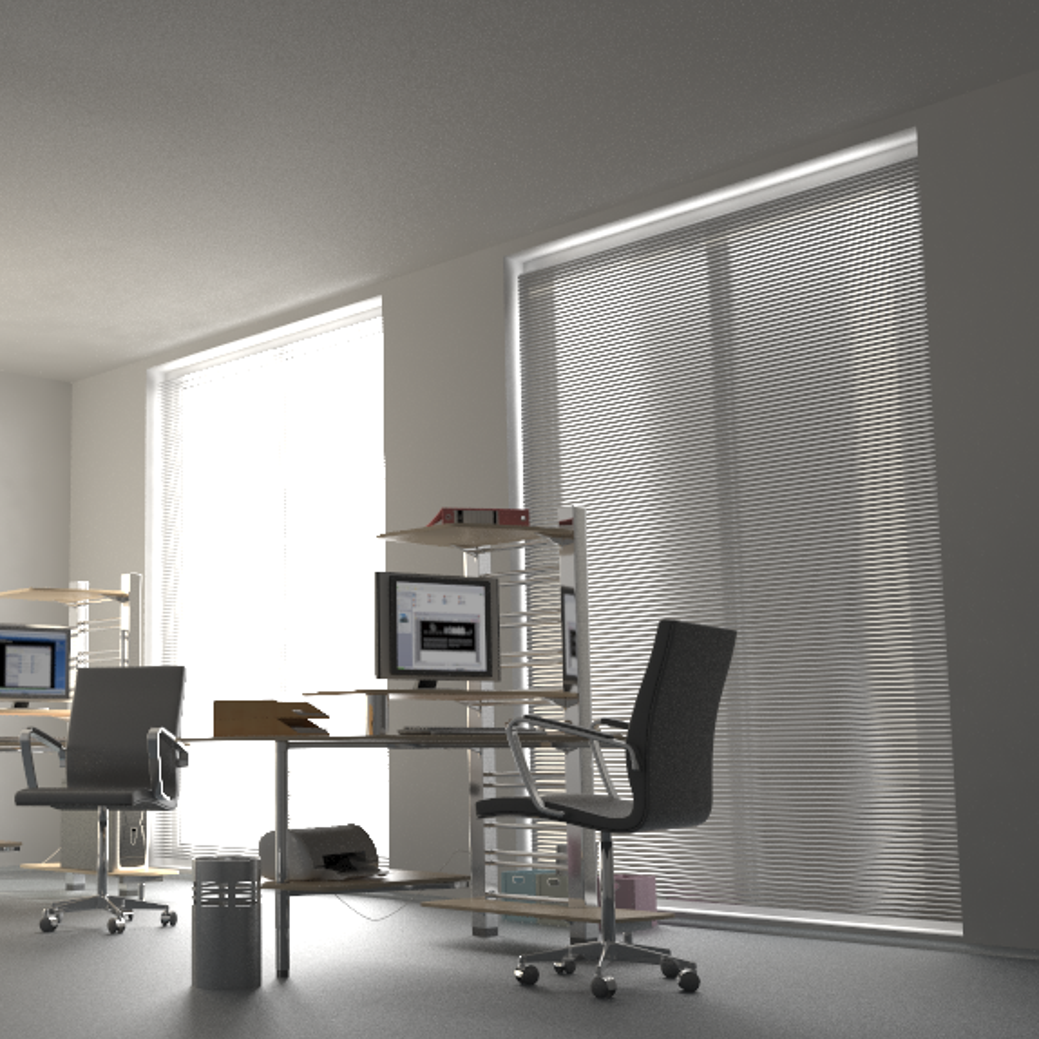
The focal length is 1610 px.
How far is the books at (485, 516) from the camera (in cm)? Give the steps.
Opposite edges: (433, 517), (529, 518)
Actual size ≈ 35.1 cm
Size in the image = √((529 − 433)² + (518 − 517)²) = 96 px
Distance from the camera = focal length × actual size / size in the image = 1610 × 35.1 / 96 = 588.7 cm
